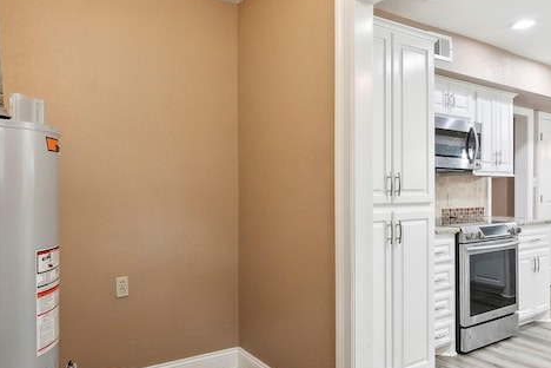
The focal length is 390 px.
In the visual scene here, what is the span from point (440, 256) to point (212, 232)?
1.62 meters

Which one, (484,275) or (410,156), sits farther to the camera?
(484,275)

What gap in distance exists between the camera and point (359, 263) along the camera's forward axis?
1.79 meters

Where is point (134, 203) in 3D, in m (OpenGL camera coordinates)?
(-0.84, -0.12, -2.24)

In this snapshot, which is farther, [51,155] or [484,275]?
[484,275]

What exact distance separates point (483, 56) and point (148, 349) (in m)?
3.55

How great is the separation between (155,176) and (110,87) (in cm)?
57

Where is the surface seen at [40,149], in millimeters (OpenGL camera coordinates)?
(-857, 126, -1343)

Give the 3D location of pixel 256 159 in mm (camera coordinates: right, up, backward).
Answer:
(-129, 152, -2454)

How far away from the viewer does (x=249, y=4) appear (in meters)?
2.52

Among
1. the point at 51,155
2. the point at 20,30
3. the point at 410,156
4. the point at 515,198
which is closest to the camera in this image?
the point at 51,155

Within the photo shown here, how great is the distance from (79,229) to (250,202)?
103 cm

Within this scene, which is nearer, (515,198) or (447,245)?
(447,245)

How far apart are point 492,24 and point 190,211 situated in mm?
2745

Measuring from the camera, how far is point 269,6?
2.33 metres

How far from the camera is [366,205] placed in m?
1.82

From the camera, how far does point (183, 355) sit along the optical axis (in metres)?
2.40

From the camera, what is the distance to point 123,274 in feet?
7.19

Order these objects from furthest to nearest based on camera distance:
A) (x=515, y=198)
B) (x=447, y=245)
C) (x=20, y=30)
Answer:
1. (x=515, y=198)
2. (x=447, y=245)
3. (x=20, y=30)

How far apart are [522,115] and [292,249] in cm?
413

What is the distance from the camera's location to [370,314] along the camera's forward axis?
1.83m

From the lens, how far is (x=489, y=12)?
9.77 ft

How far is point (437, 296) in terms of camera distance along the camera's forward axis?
2.82 meters
